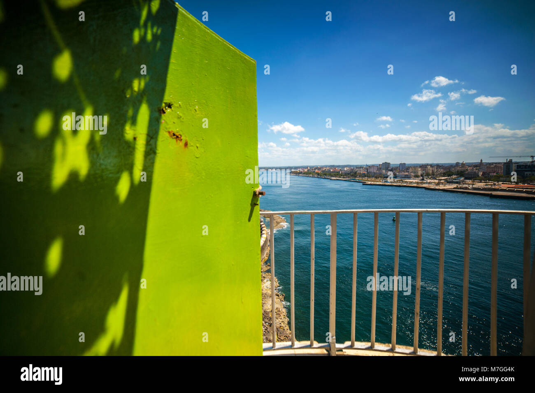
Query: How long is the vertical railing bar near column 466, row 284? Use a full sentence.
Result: The object referred to as the vertical railing bar near column 466, row 284 is roughly 97.0 cm long.
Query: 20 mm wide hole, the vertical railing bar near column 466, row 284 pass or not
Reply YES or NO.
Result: NO
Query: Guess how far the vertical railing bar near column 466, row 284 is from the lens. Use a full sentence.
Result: The vertical railing bar near column 466, row 284 appears at a camera distance of 169.4 cm.
